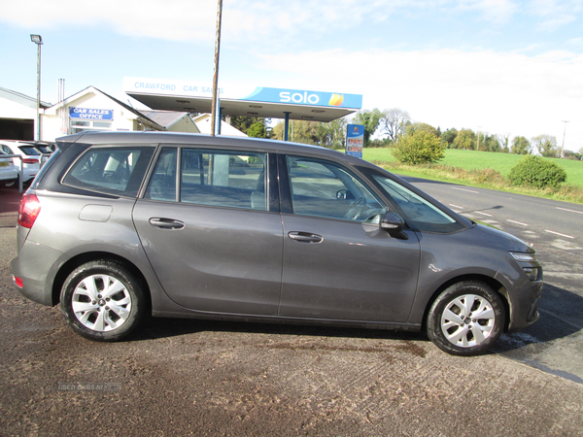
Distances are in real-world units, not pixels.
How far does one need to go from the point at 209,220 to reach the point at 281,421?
1634mm

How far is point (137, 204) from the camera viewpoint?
3.66m

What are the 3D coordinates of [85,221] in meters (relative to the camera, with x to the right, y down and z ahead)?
(-1.68, 0.03, 3.61)

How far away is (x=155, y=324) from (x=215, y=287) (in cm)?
94

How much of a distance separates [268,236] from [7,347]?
2243 mm

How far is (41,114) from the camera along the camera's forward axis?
3006 cm

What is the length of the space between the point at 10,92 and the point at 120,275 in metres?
37.3

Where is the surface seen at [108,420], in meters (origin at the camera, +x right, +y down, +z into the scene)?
(-1.10, 1.21, 2.66)

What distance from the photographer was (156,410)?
278 cm

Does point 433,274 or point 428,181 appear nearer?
point 433,274

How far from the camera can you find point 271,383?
126 inches

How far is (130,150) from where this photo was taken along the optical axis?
3.82 meters

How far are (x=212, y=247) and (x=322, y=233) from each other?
2.95 ft

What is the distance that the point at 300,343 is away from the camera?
12.8 feet

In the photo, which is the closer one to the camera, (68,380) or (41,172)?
(68,380)

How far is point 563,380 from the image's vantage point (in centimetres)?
352

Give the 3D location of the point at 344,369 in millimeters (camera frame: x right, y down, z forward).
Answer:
(414, 1182, 3459)

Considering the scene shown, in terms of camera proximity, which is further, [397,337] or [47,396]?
[397,337]

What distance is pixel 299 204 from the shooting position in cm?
372

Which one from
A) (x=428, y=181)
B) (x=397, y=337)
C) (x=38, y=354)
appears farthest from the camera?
(x=428, y=181)

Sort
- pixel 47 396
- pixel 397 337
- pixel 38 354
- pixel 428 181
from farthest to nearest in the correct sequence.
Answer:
pixel 428 181 > pixel 397 337 > pixel 38 354 > pixel 47 396

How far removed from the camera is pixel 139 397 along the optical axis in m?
2.91

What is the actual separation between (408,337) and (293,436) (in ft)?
6.32
